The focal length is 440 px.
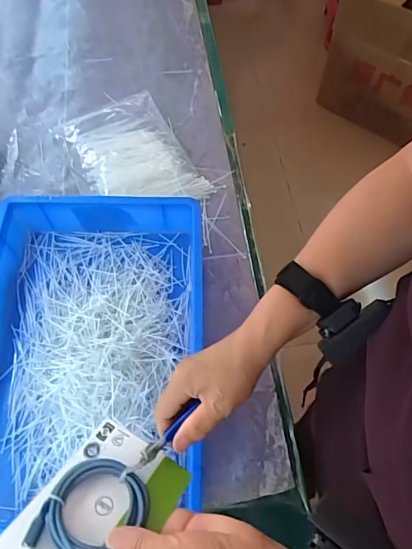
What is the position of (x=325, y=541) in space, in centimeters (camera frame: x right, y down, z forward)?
(8.2, 18.2, 29.8)

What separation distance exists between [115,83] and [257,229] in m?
1.257

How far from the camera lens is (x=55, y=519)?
0.343 metres

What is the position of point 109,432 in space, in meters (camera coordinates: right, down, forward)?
(-0.090, 0.148, 0.407)

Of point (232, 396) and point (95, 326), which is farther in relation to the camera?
point (95, 326)

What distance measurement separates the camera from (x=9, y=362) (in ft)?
1.929

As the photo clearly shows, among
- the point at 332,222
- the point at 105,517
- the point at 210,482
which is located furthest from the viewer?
the point at 210,482

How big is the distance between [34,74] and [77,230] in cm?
38.8

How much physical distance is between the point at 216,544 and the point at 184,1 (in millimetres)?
1028

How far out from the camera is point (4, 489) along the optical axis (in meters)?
0.515

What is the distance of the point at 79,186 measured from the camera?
0.718 metres

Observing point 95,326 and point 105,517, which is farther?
point 95,326

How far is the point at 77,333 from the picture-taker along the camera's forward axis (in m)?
0.575

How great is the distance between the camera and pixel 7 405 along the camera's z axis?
556mm

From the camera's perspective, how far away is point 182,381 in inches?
15.51

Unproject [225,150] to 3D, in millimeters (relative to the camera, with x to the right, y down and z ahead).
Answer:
(34, -216, 765)

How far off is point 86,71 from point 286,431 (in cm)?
75.4

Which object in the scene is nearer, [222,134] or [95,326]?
[95,326]

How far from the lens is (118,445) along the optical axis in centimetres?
40.1

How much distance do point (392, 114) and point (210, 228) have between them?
1.242 meters

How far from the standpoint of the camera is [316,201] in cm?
199.5

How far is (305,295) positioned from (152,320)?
0.890 ft

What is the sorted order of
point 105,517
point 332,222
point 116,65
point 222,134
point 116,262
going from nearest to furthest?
point 105,517, point 332,222, point 116,262, point 222,134, point 116,65
